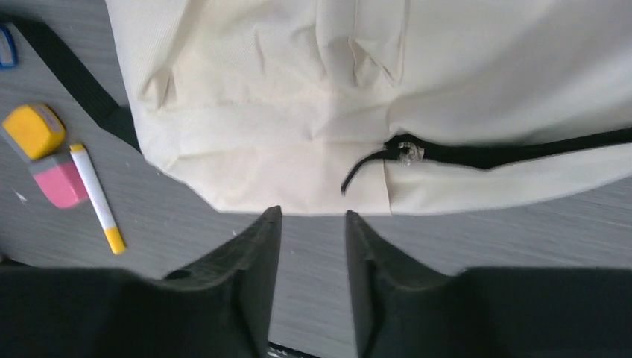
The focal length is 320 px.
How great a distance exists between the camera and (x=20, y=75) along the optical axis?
0.315 m

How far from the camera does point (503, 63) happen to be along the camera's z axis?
0.188m

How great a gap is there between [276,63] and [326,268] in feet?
0.630

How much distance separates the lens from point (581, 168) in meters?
0.199

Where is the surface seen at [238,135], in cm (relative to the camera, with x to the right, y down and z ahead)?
(-5.8, -3.3, 23.5)

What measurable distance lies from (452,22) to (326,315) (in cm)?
28.0

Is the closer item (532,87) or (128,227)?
(532,87)

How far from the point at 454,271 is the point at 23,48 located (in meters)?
0.450

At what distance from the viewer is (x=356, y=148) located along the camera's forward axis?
0.225m

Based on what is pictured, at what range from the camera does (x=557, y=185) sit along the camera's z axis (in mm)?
207

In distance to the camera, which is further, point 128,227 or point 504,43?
point 128,227

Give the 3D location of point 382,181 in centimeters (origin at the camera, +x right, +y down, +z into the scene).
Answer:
(4.6, 0.1, 22.8)

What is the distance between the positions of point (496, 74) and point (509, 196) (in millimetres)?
80

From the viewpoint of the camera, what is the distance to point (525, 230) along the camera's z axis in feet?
0.836

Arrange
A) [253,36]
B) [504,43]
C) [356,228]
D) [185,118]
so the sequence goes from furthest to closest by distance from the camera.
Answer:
1. [185,118]
2. [253,36]
3. [504,43]
4. [356,228]

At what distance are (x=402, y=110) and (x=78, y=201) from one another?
0.335 m

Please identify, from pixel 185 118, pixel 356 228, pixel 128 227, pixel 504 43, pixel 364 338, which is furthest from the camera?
pixel 128 227

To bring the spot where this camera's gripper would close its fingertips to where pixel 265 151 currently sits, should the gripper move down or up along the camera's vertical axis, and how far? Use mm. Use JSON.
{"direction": "up", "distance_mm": 38}

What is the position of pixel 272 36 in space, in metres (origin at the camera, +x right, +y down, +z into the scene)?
(-0.029, -0.091, 0.204)

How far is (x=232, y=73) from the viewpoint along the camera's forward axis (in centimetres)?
22.1

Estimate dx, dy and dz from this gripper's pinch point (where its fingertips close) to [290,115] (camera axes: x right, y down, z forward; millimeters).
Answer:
(-16, -63, 78)

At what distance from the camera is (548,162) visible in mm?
199

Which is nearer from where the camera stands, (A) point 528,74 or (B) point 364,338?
(B) point 364,338

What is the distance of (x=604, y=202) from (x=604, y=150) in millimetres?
65

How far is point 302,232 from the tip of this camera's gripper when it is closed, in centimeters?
15.6

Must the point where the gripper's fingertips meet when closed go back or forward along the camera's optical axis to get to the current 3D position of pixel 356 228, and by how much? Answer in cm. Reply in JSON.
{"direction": "back", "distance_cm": 3.4}

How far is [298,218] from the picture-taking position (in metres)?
0.298
